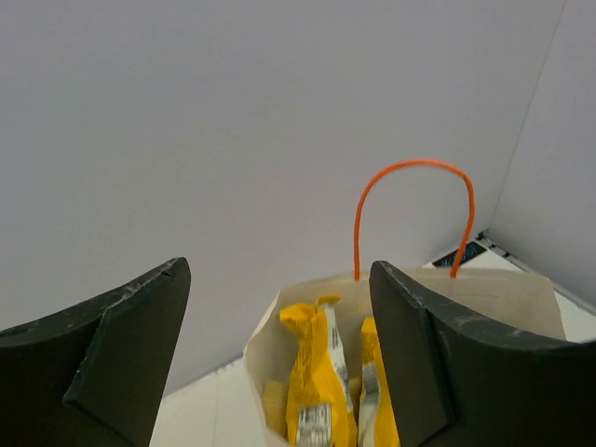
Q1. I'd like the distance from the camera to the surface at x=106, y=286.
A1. It's 37.2 cm away.

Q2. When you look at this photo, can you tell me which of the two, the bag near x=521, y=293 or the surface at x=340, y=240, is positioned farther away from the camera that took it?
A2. It's the surface at x=340, y=240.

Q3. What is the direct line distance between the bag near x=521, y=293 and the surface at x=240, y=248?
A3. Roughly 28.4 cm.

